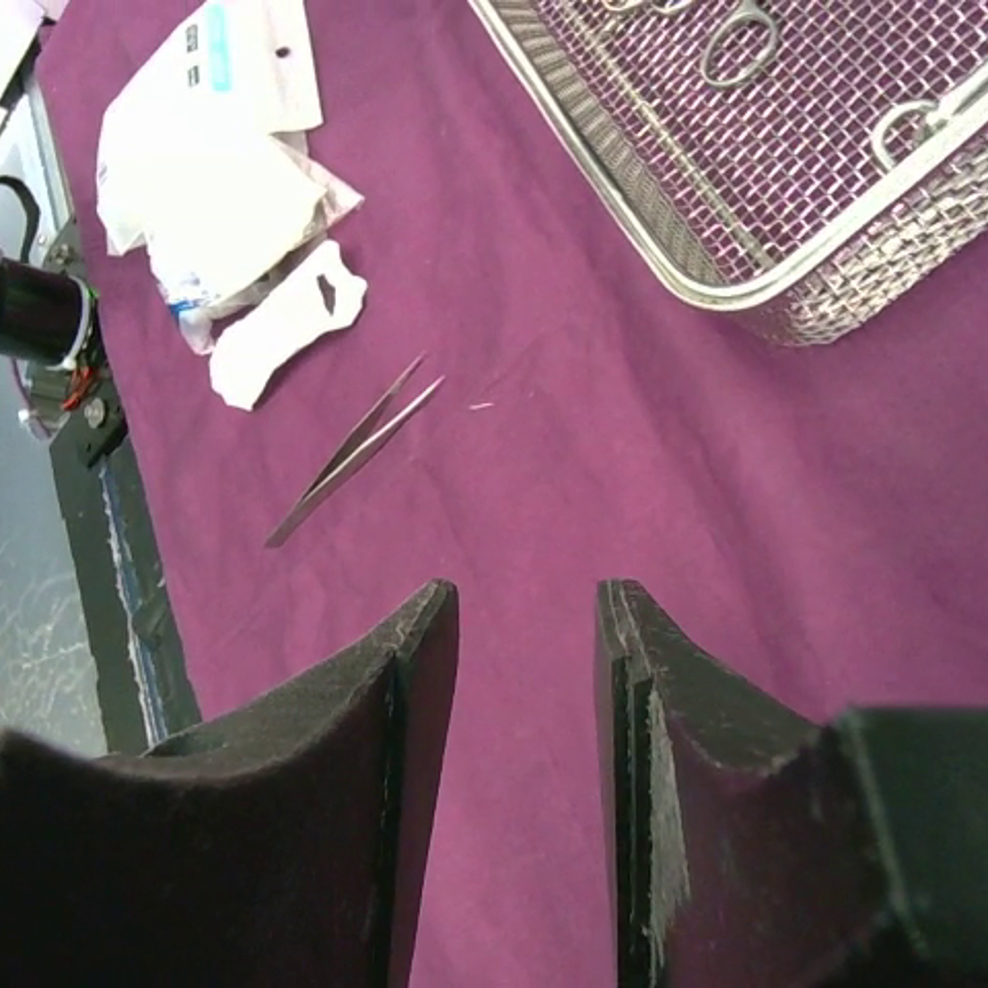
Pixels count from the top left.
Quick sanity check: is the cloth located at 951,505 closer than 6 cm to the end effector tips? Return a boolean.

false

